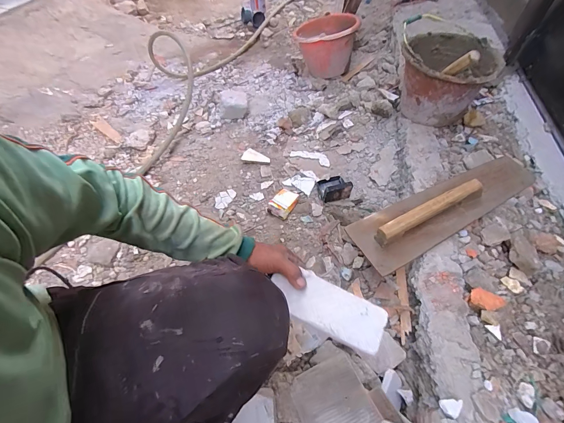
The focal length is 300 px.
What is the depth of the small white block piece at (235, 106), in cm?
119.3
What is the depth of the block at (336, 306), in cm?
47.6
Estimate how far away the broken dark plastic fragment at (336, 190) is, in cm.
93.8
